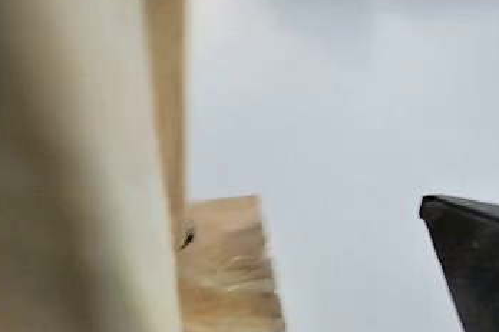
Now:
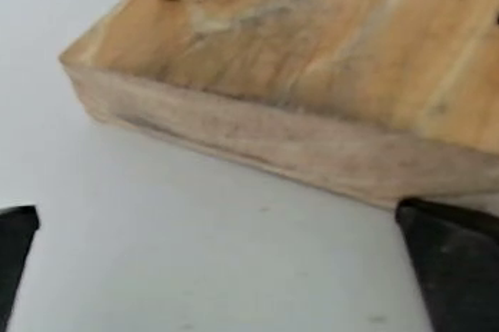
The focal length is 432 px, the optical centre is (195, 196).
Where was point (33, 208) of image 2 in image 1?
moved
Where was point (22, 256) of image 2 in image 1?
on the gripper
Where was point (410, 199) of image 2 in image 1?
on the gripper
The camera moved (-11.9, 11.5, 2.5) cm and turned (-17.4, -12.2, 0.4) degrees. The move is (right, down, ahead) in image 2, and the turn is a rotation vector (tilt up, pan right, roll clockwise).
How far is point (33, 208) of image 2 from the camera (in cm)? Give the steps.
Match in image 1: it moved, so can't triangulate
Depth by eye ≈ 9.3 cm
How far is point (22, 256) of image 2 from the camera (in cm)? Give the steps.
Match in image 1: it moves with the camera, so can't triangulate
Depth by eye ≈ 8.8 cm
